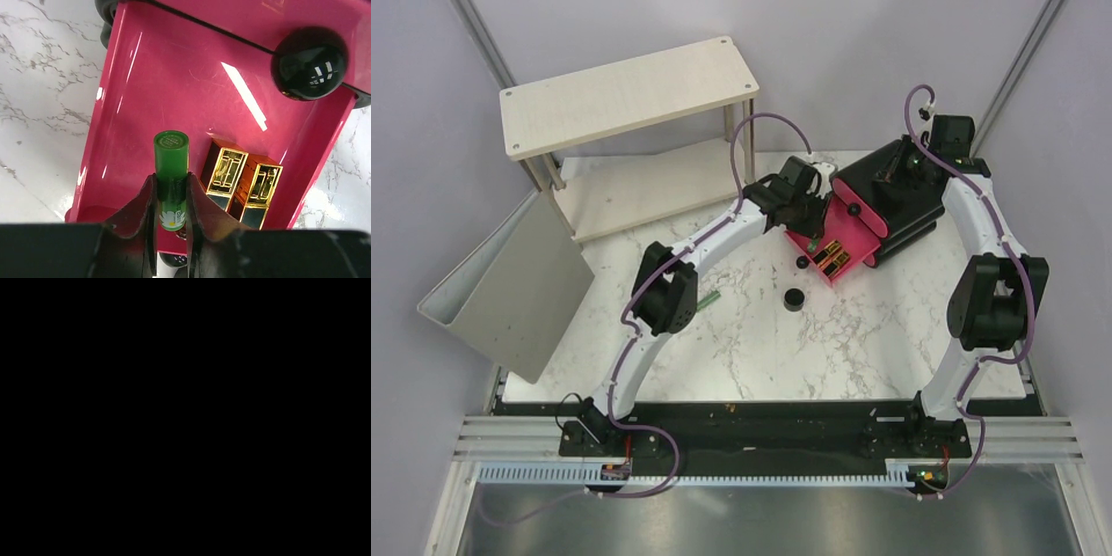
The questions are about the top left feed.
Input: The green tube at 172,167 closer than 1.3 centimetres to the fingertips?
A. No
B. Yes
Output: A. No
